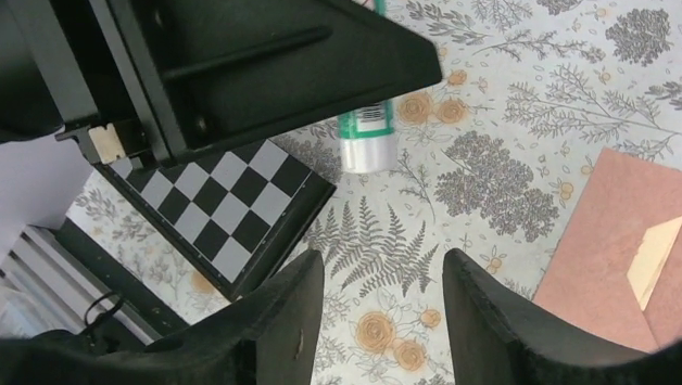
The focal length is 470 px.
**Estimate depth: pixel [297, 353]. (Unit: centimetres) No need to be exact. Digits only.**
11

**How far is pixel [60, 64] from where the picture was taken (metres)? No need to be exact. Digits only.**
0.13

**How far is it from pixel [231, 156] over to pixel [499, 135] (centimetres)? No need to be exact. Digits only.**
29

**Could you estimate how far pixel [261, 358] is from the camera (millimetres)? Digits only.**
78

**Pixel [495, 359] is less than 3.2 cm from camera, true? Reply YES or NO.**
NO

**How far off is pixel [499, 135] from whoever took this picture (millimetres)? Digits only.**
460

